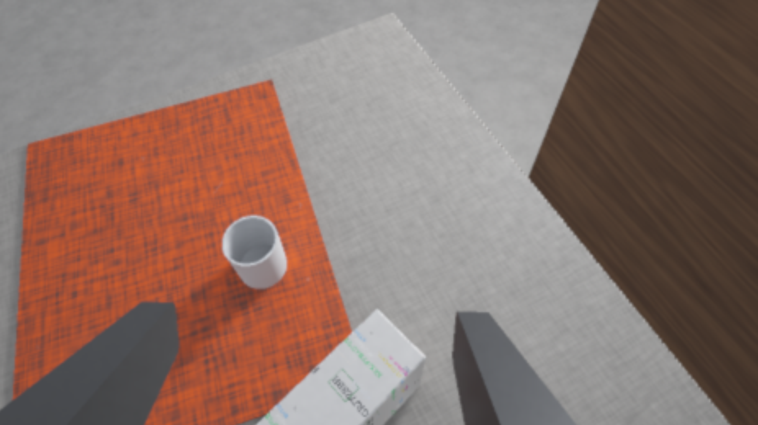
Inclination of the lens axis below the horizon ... 60°
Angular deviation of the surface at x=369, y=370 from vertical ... 90°
